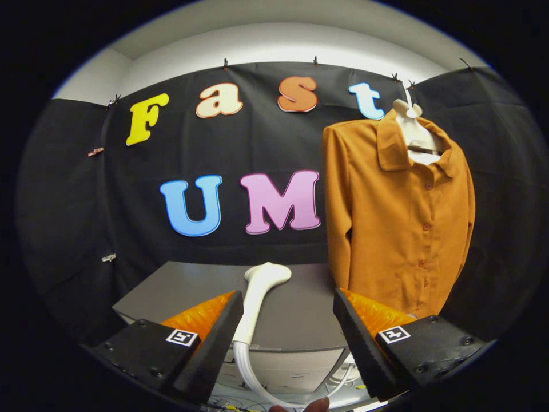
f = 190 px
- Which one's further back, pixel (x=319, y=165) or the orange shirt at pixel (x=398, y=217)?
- Pixel (x=319, y=165).
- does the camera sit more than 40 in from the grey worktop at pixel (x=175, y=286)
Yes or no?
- No.
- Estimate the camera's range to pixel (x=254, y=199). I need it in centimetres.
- Pixel (x=254, y=199) sits about 89.1 cm away.
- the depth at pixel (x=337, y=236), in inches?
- About 13.2 in from the camera.
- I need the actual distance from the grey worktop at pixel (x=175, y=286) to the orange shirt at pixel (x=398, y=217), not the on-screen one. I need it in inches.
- I get 22.9 in.
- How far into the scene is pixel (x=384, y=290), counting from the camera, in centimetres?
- That's 33.9 cm.
